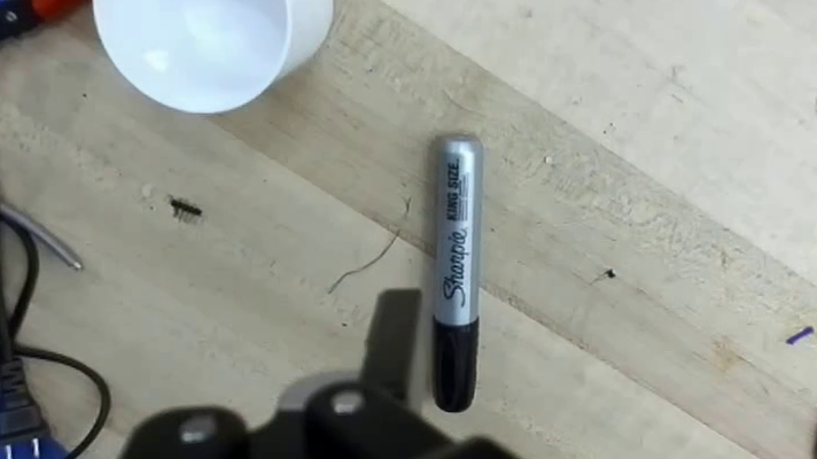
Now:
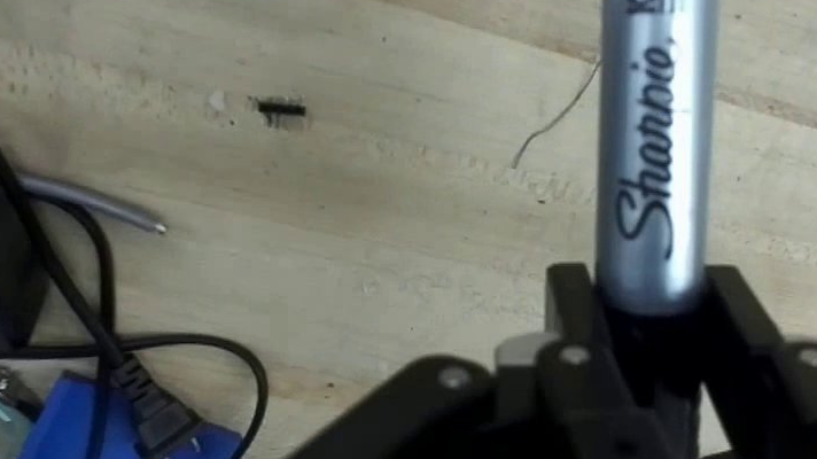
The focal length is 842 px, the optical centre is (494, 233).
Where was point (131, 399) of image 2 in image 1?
[3, 391]
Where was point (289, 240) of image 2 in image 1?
[163, 303]
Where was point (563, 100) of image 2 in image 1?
[372, 254]
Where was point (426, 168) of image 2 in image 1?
[270, 276]
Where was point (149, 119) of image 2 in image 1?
[99, 190]
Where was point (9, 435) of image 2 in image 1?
out of view
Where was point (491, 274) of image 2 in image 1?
[298, 373]
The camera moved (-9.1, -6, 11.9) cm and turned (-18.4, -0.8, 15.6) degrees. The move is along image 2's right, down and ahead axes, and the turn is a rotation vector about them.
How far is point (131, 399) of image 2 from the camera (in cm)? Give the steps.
In image 1: (3, 391)
Lens distortion: small
Without the rotation = (3, 391) rotated by (18.4, 0.8, -15.6) degrees = (56, 241)
Disparity in y = 241 - 399 = -158 px
Pixels from centre = 241 - 233 = 8 px
Depth = (focal length · move down - pixels from centre · move ahead) / disparity = (842 · (-6) - 8 · 11.9) / (-158) = (-5052 - 95.2) / (-158) = -5147.2 / (-158) = 32.6 cm
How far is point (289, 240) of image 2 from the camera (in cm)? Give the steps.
In image 1: (163, 303)
Lens distortion: small
Without the rotation = (163, 303) rotated by (18.4, 0.8, -15.6) degrees = (168, 119)
Disparity in x = 168 - 289 = -121 px
Pixels from centre = 168 - 494 = -326 px
Depth = (focal length · move right - pixels from centre · move ahead) / disparity = (842 · (-9.1) - (-326) · 11.9) / (-121) = (-7662.2 - (-3879.4)) / (-121) = -3782.8 / (-121) = 31.3 cm
